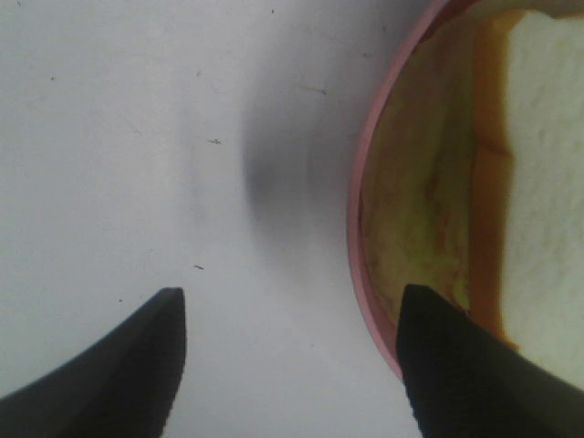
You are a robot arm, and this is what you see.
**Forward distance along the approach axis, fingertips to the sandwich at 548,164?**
2.0 centimeters

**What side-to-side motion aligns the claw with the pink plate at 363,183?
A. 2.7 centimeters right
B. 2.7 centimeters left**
A. 2.7 centimeters right

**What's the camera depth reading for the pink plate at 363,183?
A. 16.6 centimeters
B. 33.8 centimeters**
A. 16.6 centimeters

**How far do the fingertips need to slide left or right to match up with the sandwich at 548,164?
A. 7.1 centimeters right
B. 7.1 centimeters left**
A. 7.1 centimeters right

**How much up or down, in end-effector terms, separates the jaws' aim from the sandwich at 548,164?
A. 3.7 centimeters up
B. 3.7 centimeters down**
A. 3.7 centimeters up

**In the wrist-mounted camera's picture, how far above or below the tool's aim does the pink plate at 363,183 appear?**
1.9 centimeters up

